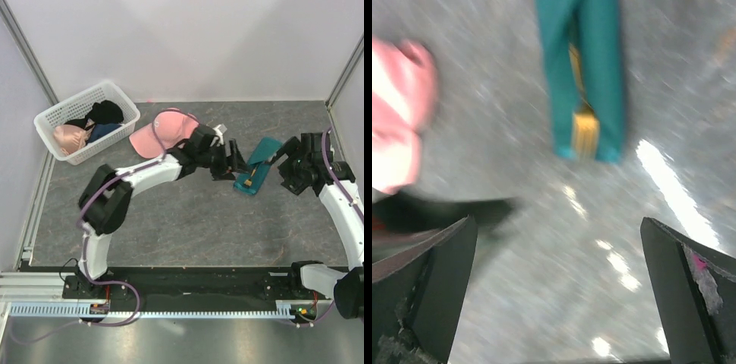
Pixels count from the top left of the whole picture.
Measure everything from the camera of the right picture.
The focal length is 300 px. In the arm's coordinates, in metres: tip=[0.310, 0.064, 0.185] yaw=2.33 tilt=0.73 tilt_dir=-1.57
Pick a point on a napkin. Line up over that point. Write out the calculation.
Napkin: pixel (600, 67)
Spot straight below the gripper: (657, 145)
Offset right in the image ~ -0.054 m
Offset up in the image ~ 0.071 m
Image right, in the arm's axes = (cos(yaw), sin(yaw)) = (cos(2.33), sin(2.33)) = (-0.688, 0.725)
Image up, in the arm's axes = (-sin(yaw), cos(yaw)) = (-0.725, -0.688)
Move = offset right * image right + offset up * image up = -0.054 * (-0.688, 0.725) + 0.071 * (-0.725, -0.688) = (-0.014, -0.088) m
New position = tip + move = (0.310, 0.064) + (-0.014, -0.088) = (0.296, -0.024) m
Length of the move = sqrt((-0.014)**2 + (-0.088)**2) = 0.089 m
Already lined up (within 0.02 m)? 0.089 >= 0.02, so no
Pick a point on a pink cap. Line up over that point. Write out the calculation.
Pink cap: pixel (377, 105)
Spot straight below the gripper: (657, 145)
Offset right in the image ~ -0.358 m
Offset up in the image ~ 0.024 m
Image right, in the arm's axes = (cos(yaw), sin(yaw)) = (cos(2.33), sin(2.33)) = (-0.688, 0.725)
Image up, in the arm's axes = (-sin(yaw), cos(yaw)) = (-0.725, -0.688)
Move = offset right * image right + offset up * image up = -0.358 * (-0.688, 0.725) + 0.024 * (-0.725, -0.688) = (0.229, -0.276) m
New position = tip + move = (0.310, 0.064) + (0.229, -0.276) = (0.539, -0.212) m
Length of the move = sqrt(0.229**2 + (-0.276)**2) = 0.359 m
Already lined up (within 0.02 m)? 0.359 >= 0.02, so no
